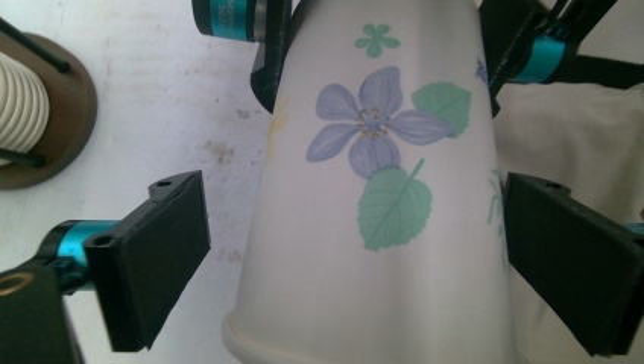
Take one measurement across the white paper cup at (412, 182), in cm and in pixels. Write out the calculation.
Real span: about 4.5 cm
Endpoints: (260, 182), (497, 182)
Span in pixels = 497 - 260 = 237 px
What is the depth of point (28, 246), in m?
0.208
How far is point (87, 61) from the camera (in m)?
0.231
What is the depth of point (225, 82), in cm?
23.1
